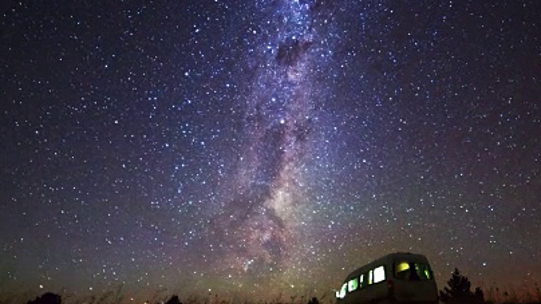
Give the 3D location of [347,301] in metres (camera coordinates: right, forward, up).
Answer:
(3.44, 19.10, -6.74)

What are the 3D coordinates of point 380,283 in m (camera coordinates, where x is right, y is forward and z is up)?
(4.24, 16.36, -5.09)

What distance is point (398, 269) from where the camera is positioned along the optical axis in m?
16.1

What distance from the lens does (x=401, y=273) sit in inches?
630

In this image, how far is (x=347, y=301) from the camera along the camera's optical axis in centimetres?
1910

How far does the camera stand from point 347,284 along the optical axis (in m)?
19.8

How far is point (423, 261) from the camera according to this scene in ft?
53.6

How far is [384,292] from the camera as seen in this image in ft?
52.4

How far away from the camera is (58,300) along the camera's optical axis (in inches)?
687

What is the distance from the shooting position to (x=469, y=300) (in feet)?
47.8

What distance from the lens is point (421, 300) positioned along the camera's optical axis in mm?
15647
